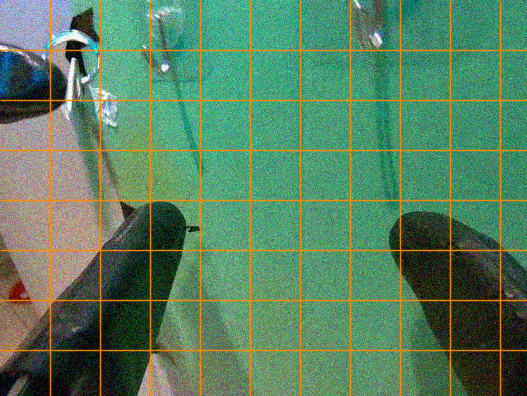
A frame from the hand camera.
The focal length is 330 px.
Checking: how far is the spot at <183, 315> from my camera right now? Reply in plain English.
24.4 cm from the camera.
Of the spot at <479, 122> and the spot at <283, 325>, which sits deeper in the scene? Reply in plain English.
The spot at <283, 325> sits farther back.
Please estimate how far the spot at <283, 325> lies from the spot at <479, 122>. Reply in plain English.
Around 13.2 cm.
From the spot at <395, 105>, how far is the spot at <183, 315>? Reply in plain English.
Roughly 20.7 cm.
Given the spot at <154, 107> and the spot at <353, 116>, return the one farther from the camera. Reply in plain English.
The spot at <154, 107> is further.
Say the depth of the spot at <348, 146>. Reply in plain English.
Around 11.9 cm.
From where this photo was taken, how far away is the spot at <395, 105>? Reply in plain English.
Depth: 10.4 cm.
